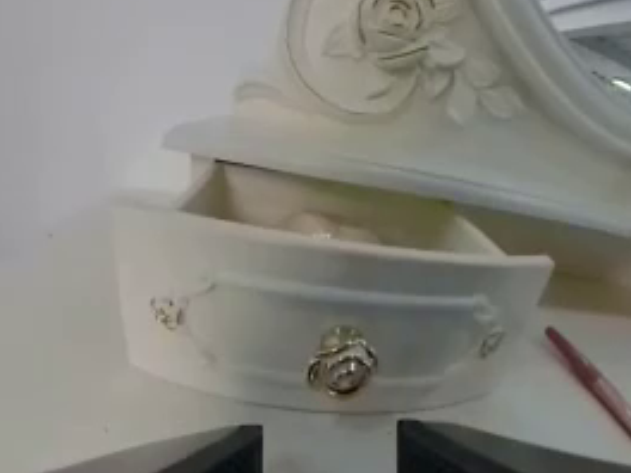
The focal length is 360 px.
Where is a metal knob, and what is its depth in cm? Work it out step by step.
Pixel: (345, 361)
Endpoints: (315, 349), (371, 377)
Size in the image = sqrt((371 - 315)^2 + (377 - 349)^2) = 63 px
Physical size ≈ 2.4 cm
Depth = focal length * physical size / size in the image = 360 * 2.4 / 63 = 13.7 cm
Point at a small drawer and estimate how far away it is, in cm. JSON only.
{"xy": [266, 309], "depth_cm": 12.1}
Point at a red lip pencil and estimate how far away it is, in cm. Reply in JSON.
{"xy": [601, 390], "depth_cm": 17.4}
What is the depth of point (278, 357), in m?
0.130
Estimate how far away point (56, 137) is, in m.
0.295
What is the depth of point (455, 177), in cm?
17.9
